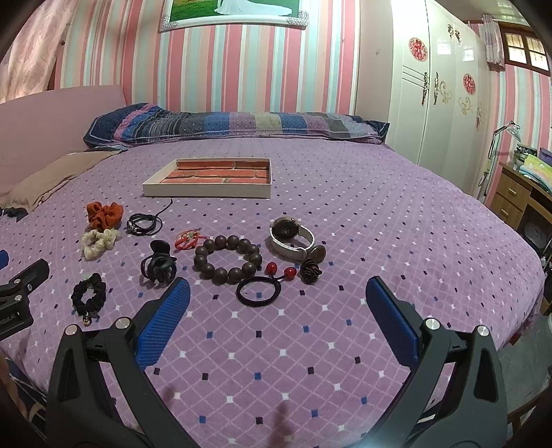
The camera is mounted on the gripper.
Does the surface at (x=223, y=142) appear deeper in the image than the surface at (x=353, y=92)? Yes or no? no
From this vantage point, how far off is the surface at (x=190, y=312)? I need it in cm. 22 cm
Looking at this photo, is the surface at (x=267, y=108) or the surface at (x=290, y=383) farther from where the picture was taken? the surface at (x=267, y=108)
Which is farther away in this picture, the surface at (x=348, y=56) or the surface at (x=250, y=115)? the surface at (x=348, y=56)
